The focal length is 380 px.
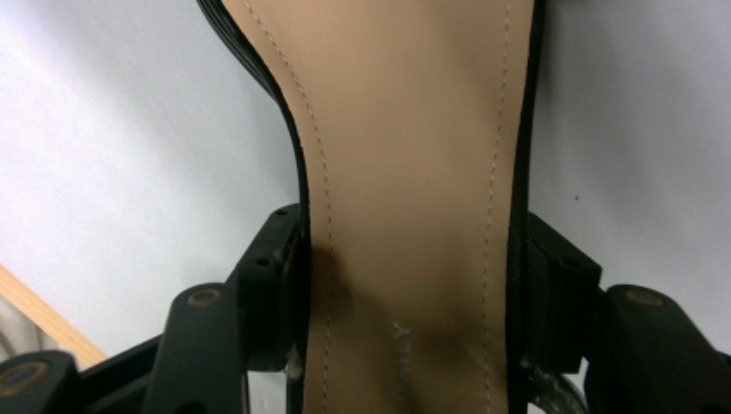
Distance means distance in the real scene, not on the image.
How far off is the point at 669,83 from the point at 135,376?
14.4 cm

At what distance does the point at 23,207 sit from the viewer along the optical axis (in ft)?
0.39

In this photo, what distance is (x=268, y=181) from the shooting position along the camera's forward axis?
0.12 metres

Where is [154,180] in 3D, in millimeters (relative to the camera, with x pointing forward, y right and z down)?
(116, -65, -8)

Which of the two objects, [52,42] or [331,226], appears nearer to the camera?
[331,226]

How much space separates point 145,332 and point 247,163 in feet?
0.24

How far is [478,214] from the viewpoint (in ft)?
0.25

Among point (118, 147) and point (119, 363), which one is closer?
point (119, 363)

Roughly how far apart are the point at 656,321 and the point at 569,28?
0.255ft

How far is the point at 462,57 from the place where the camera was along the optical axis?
0.07m

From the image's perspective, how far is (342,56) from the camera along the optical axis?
0.244 ft

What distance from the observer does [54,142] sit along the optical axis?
0.11 metres

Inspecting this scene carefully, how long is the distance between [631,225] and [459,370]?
7.8 cm

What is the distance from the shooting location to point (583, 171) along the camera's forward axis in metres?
0.11

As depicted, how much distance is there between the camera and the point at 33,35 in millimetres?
105

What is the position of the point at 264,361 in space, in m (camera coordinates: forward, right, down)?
(0.073, -0.020, 0.030)

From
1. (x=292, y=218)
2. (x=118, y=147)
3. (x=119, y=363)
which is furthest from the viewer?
(x=118, y=147)
